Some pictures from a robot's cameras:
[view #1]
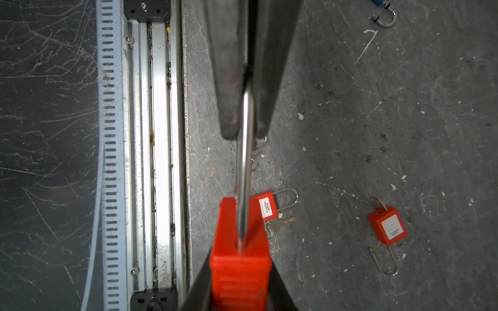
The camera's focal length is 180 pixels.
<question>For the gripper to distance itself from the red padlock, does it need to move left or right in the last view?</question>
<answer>Left</answer>
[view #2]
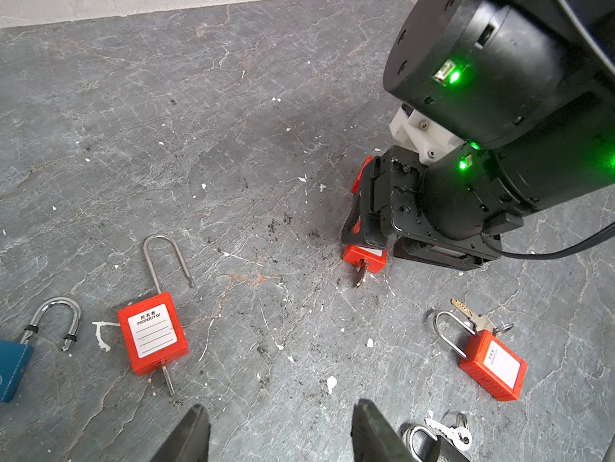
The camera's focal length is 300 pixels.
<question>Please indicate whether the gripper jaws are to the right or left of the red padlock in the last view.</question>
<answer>Left</answer>
